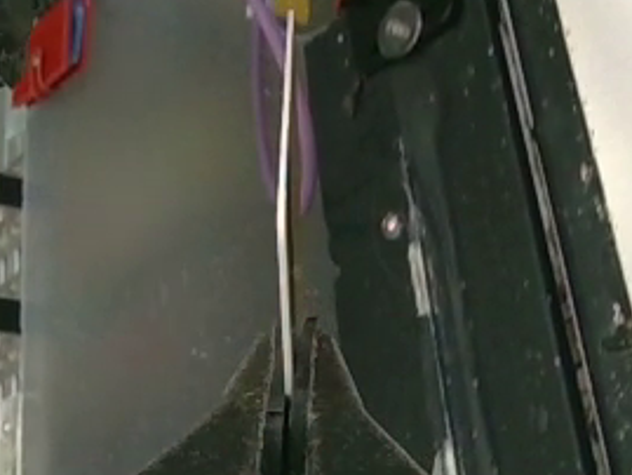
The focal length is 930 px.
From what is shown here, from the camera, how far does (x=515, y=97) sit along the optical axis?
412 mm

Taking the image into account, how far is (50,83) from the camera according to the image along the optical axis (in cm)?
78.1

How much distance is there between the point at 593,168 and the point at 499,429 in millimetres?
115

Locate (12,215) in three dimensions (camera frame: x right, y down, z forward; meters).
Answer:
(-0.269, -0.020, 0.824)

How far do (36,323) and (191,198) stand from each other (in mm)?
235

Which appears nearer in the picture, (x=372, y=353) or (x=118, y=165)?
(x=372, y=353)

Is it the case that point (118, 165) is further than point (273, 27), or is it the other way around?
point (118, 165)

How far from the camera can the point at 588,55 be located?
383 millimetres

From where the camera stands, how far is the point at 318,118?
0.514 metres

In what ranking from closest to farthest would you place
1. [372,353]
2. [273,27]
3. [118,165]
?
[372,353]
[273,27]
[118,165]

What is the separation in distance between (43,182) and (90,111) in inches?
3.50

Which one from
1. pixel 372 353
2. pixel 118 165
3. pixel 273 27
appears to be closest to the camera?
pixel 372 353

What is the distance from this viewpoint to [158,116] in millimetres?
658

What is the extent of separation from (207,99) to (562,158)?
290 millimetres

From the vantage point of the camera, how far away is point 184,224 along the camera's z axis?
60.4 centimetres

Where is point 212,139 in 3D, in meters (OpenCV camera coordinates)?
(-0.066, -0.063, 0.596)

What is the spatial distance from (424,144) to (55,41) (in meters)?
0.454

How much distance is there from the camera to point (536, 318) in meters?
0.381

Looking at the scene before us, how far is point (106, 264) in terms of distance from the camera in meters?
0.680

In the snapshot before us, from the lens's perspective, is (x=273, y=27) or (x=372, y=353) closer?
(x=372, y=353)

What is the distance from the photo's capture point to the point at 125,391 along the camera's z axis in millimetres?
627

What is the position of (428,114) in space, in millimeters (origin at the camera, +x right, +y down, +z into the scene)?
(55, -60, 449)

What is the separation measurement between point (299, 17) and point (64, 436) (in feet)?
1.166
